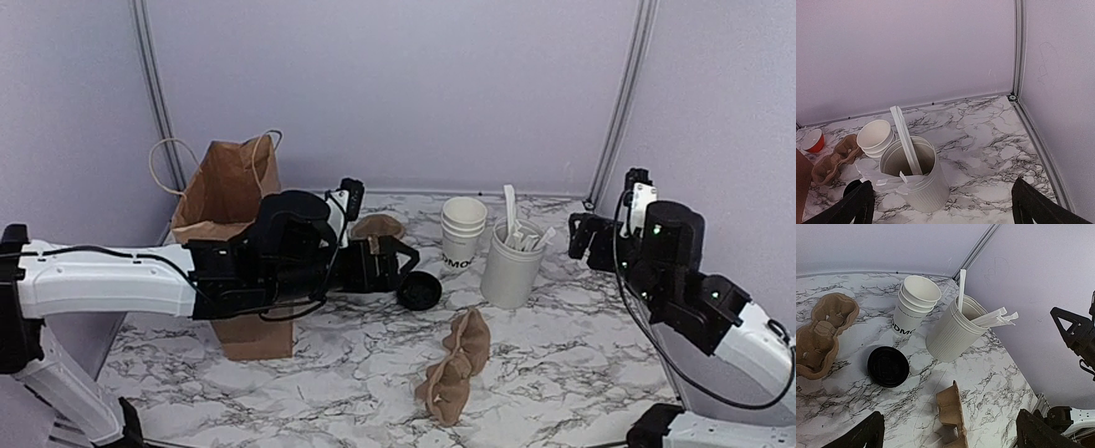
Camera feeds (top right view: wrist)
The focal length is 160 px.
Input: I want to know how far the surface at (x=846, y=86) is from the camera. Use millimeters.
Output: around 590 millimeters
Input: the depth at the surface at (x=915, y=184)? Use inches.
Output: around 8.7 inches
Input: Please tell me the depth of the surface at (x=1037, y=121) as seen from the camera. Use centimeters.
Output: around 48.6 centimeters
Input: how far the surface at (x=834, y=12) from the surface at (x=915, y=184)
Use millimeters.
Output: around 589 millimeters
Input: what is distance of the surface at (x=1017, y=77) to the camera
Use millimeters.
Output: around 566 millimeters
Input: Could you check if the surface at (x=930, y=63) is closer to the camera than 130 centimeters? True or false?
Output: true
